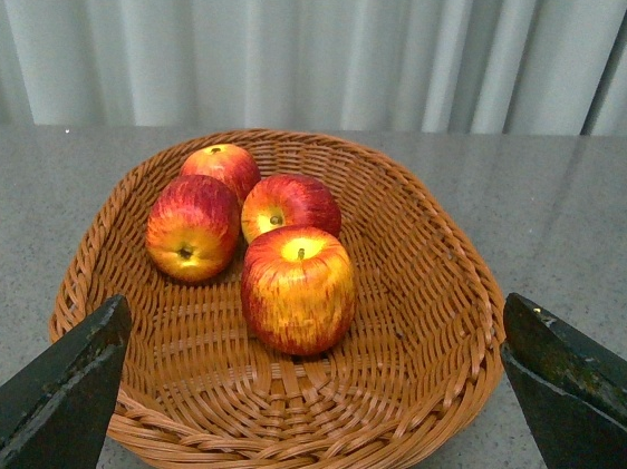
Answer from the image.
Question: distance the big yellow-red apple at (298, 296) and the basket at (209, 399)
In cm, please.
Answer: Estimated: 7.3 centimetres.

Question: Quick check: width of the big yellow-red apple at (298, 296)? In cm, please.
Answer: I'd say 6.4 centimetres.

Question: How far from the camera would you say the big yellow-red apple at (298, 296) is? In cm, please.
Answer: About 23.8 centimetres from the camera.

